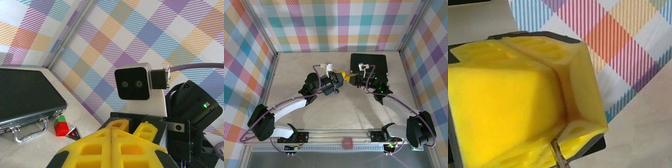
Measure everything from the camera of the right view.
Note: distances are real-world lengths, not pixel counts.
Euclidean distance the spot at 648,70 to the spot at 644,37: 0.085 m
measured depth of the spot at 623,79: 0.797 m
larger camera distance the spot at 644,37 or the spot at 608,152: The spot at 644,37
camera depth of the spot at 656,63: 0.795 m
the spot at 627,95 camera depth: 0.811 m
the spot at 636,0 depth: 0.744 m
